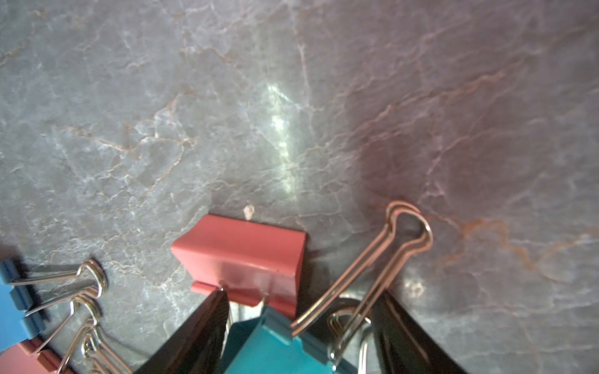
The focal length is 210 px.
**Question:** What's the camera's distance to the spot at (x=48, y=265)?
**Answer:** About 13.8 centimetres

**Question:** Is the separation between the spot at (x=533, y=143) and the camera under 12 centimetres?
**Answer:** Yes

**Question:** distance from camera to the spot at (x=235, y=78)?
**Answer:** About 9.0 centimetres

